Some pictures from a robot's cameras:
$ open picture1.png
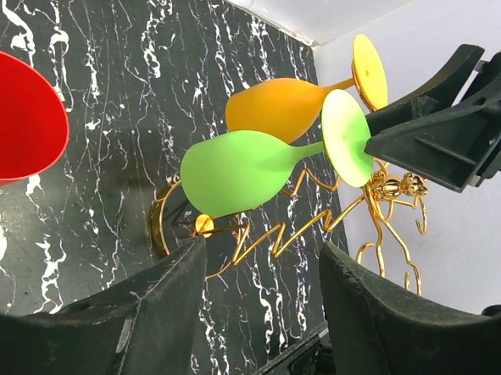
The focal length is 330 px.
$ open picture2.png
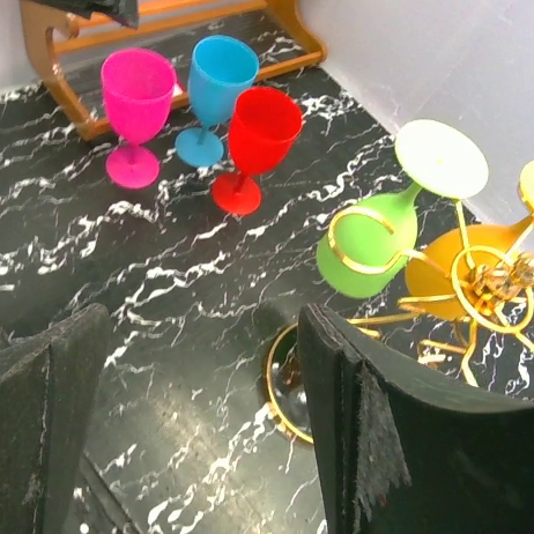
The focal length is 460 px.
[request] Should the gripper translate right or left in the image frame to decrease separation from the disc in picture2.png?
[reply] right
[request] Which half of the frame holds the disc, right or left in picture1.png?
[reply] right
